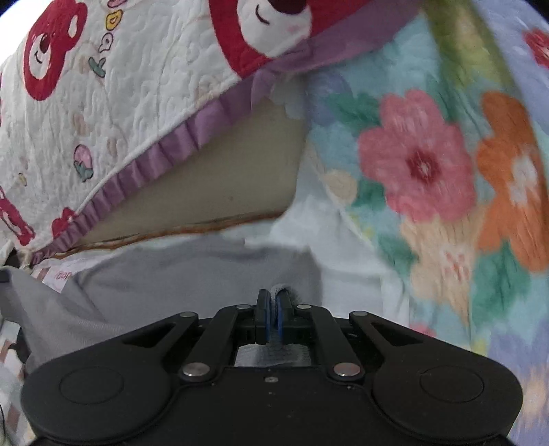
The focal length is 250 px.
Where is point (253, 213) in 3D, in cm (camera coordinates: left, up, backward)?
(2.9, 4.0, -42.0)

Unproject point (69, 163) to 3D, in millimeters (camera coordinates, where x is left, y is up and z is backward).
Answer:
(397, 147, -371)

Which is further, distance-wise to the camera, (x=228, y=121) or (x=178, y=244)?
(x=178, y=244)

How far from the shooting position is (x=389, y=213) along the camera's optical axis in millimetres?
294

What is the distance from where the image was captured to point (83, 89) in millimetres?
278

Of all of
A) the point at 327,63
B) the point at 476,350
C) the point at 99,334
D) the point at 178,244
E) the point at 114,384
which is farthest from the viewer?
the point at 178,244

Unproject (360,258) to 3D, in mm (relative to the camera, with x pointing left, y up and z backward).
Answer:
(-104, -24, -283)

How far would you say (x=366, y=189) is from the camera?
300 mm

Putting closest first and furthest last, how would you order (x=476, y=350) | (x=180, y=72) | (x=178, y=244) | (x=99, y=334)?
(x=476, y=350) < (x=180, y=72) < (x=99, y=334) < (x=178, y=244)

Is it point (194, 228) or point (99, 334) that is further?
point (194, 228)

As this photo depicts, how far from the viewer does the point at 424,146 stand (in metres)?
0.225

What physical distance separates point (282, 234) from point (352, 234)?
9.6 centimetres

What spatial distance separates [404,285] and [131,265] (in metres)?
0.430

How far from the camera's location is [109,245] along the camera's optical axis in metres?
0.496

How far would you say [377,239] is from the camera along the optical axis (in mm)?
287

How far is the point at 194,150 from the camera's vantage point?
30.7cm

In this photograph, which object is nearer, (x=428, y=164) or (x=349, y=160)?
(x=428, y=164)

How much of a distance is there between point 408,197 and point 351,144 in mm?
95

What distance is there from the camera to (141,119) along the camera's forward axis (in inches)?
11.92

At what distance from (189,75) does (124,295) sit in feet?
1.111

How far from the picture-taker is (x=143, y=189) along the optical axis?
1.287ft

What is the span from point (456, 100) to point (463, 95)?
1.3 cm

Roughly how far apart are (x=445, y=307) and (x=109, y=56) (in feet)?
1.743
